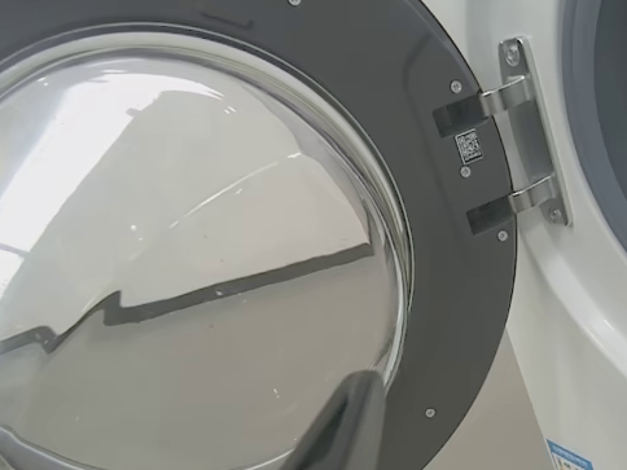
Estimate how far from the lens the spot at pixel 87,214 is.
39.7 cm
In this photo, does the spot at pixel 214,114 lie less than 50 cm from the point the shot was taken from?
yes
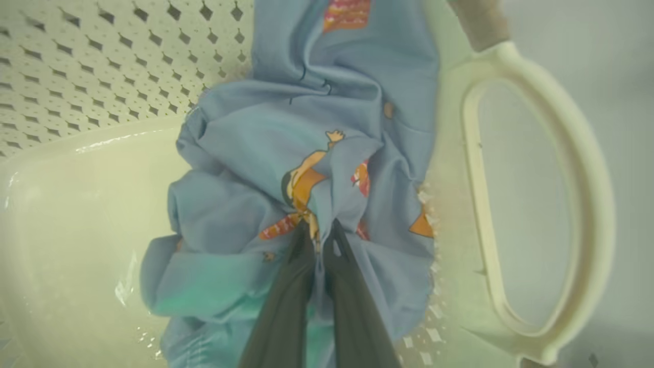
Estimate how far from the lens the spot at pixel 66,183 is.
16.5 cm
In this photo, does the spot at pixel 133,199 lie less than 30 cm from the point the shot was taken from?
yes
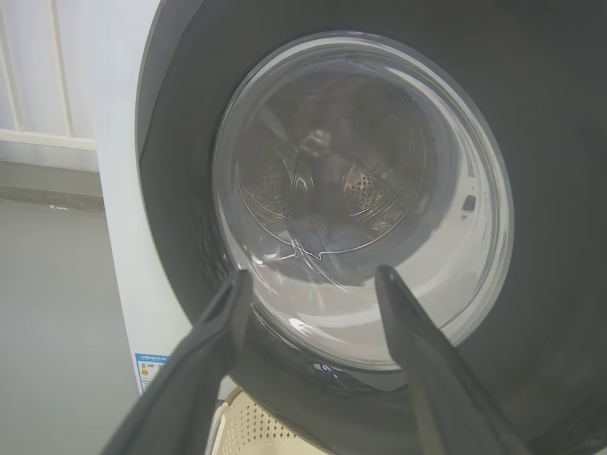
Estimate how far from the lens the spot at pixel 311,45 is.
32.7 cm
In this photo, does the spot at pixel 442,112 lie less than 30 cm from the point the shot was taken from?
no
